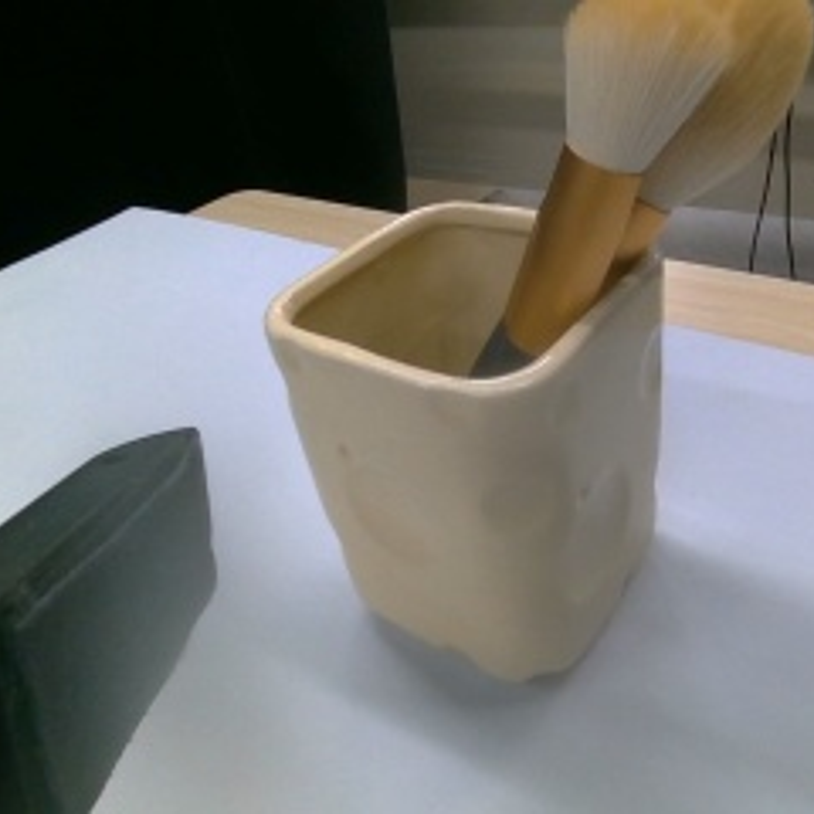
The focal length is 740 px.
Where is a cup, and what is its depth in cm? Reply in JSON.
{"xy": [483, 476], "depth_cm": 15.7}
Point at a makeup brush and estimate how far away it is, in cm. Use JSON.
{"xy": [649, 55], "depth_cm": 14.2}
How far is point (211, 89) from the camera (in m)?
1.034
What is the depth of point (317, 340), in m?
0.167
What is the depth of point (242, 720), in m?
0.213
